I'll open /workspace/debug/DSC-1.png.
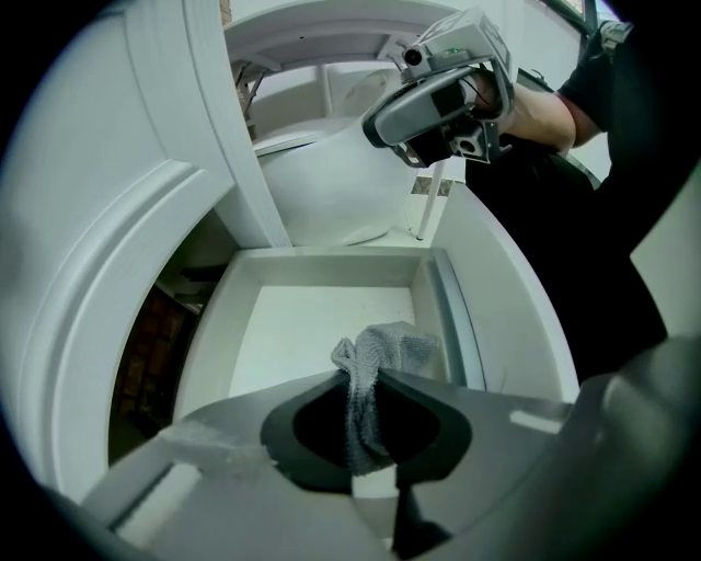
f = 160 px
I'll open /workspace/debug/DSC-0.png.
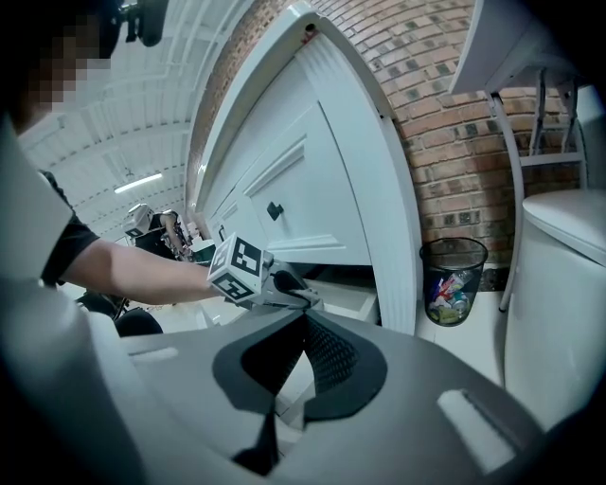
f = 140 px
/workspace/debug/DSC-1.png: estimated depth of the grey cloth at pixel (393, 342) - 11.6 cm.
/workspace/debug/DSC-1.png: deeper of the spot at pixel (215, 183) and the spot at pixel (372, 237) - The spot at pixel (372, 237).
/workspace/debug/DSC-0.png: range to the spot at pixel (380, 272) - 17.1 cm.
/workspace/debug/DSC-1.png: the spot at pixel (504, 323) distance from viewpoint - 7.1 cm.
